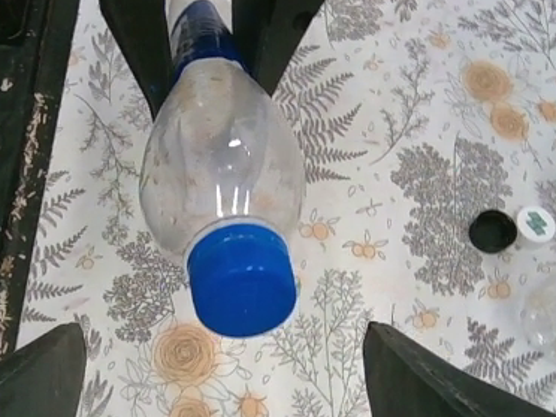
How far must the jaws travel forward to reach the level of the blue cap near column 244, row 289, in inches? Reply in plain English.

The forward offset of the blue cap near column 244, row 289 from the gripper's fingertips along the tool axis is 0.6 inches.

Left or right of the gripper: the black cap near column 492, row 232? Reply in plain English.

With respect to the fingers, the black cap near column 492, row 232 is located on the right.

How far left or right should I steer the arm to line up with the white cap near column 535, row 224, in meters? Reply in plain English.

Lining my fingers up with the white cap near column 535, row 224 takes a sideways move of 0.217 meters right.

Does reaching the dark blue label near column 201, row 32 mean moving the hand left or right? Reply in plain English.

Horizontally, the dark blue label near column 201, row 32 is offset from the gripper to the left.

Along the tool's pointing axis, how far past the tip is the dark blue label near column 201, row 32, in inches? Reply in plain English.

Depth-wise, along the approach, the dark blue label near column 201, row 32 lies in front of the fingers by 5.8 inches.

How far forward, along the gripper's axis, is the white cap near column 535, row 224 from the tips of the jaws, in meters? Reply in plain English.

Projected onto the approach axis, the distance from the fingertips to the white cap near column 535, row 224 comes to 0.204 meters.

